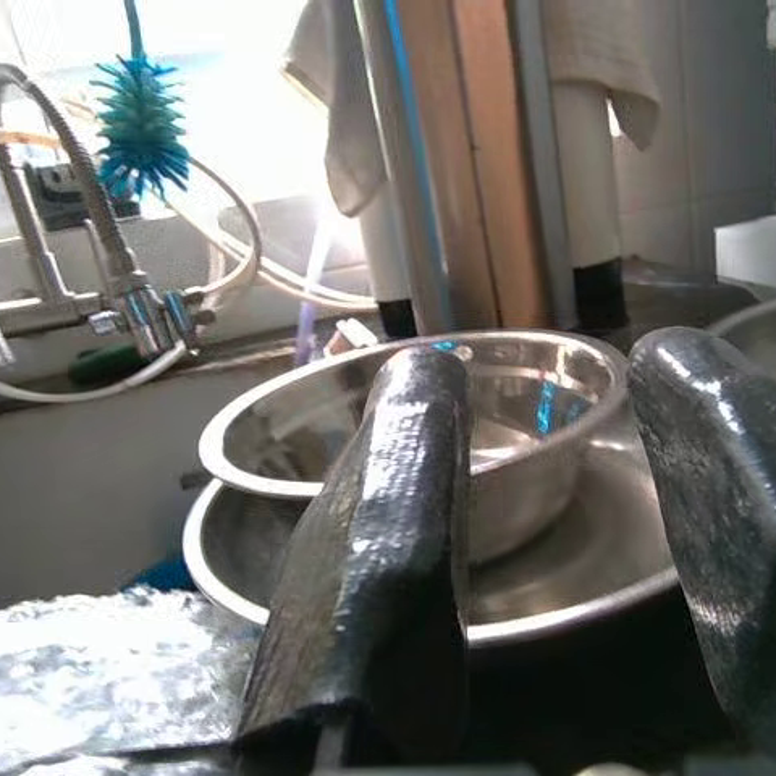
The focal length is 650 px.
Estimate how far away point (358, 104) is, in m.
0.440
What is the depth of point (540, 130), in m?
0.371
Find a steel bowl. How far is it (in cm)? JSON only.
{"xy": [547, 388], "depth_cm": 23.0}
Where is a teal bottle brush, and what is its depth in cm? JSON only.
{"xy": [144, 154], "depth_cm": 40.3}
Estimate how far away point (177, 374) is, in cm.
54.7
